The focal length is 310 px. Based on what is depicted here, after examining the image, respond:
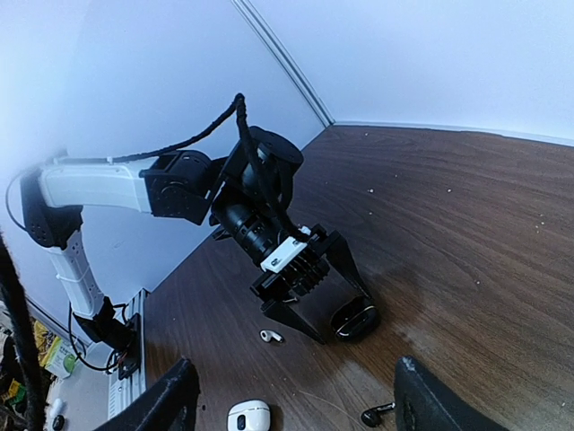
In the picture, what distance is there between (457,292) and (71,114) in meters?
0.85

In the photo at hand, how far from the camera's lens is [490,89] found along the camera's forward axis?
36.9cm

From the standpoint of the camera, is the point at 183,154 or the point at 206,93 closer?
the point at 183,154

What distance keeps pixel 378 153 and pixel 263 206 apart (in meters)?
0.31

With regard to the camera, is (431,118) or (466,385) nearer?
(466,385)

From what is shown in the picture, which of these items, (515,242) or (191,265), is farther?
(191,265)

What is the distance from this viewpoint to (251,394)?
12.73 inches

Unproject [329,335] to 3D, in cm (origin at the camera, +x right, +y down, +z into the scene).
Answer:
(4.4, 13.9, 32.9)

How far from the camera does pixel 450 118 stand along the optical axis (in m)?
0.49

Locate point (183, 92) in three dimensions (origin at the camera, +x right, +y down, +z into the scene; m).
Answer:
(-0.275, -0.309, 0.700)

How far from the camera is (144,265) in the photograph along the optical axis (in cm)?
76.4

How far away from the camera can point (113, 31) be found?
1.900 ft

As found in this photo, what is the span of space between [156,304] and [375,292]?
547 millimetres

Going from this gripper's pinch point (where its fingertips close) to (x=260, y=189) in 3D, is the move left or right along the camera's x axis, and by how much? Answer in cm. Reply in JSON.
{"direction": "left", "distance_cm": 3.2}

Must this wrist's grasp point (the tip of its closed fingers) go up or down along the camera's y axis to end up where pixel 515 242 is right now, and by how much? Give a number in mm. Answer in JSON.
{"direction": "up", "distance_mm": 24}

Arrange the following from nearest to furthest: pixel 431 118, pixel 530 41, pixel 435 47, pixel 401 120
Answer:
pixel 530 41, pixel 435 47, pixel 431 118, pixel 401 120

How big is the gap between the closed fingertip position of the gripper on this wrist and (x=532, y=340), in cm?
22.7

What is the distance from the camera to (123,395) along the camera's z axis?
46.0 cm

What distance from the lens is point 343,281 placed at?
15.01 inches

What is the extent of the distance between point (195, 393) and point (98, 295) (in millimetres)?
542

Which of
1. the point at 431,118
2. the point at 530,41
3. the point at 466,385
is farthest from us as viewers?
the point at 431,118

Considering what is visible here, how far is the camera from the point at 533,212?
0.27 m

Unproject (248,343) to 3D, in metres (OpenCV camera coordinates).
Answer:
(-0.059, 0.180, 0.394)

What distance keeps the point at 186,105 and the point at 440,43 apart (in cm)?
59.8

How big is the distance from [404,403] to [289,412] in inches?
9.88

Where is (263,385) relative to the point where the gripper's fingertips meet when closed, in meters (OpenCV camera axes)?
(-0.035, 0.151, 0.232)

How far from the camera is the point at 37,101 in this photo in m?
0.54
